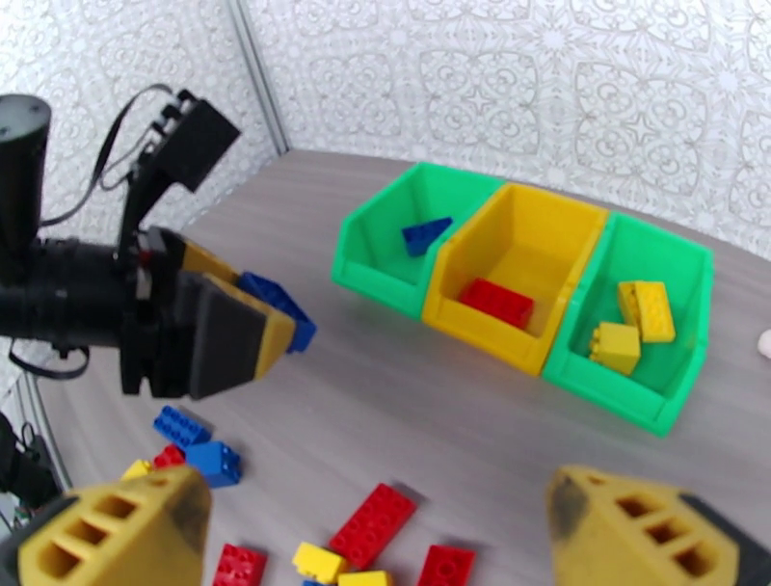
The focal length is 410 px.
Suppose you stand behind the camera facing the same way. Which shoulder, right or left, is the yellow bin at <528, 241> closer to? right
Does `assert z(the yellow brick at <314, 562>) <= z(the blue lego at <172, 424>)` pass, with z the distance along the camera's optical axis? yes
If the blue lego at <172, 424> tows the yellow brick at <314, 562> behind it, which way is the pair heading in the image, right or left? left
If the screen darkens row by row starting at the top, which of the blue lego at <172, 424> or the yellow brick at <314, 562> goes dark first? the blue lego
